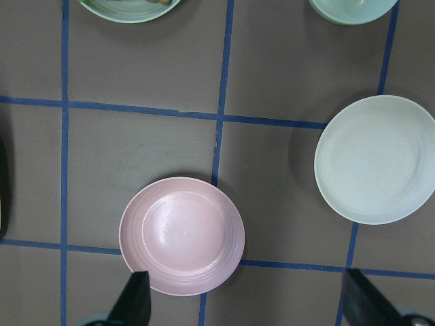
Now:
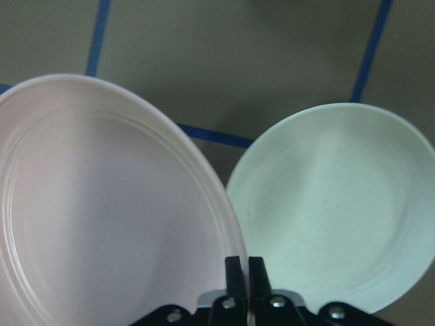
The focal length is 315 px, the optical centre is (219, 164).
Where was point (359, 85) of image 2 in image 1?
[382, 82]
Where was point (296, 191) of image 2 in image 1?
[352, 150]
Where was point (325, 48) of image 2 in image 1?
[359, 64]
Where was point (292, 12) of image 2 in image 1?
[338, 47]
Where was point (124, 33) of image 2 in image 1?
[241, 73]
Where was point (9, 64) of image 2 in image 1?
[177, 101]
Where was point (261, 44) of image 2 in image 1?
[321, 68]
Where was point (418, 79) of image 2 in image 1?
[416, 74]
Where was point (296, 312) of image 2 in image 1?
on the gripper
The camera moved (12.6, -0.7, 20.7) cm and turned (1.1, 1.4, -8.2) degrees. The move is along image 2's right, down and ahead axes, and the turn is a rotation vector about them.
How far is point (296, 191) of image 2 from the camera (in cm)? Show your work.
Same point in image 1: (352, 150)
Lens distortion: small
With the camera's turn undone = (352, 150) rotated by (-1.1, -1.4, 8.2) degrees = (343, 175)
Parallax in x = 343 − 296 = 47 px
Pixels from centre = 343 − 219 = 124 px
Depth = (focal length × move right − pixels from centre × move ahead) ÷ parallax = (315 × 12.6 − 124 × 20.7) ÷ 47 = (3969 − 2566.8) ÷ 47 = 1402.2 ÷ 47 = 29.8 cm
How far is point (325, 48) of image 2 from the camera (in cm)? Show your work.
Same point in image 1: (359, 64)
Lens distortion: small
With the camera's turn undone = (359, 64) rotated by (-1.1, -1.4, 8.2) degrees = (361, 92)
Parallax in y = 92 − 48 = 44 px
Pixels from centre = 92 − 164 = -72 px
Depth = (focal length × move down − pixels from centre × move ahead) ÷ parallax = (315 × (-0.7) − (-72) × 20.7) ÷ 44 = (-220.5 − (-1490.4)) ÷ 44 = 1269.9 ÷ 44 = 28.9 cm
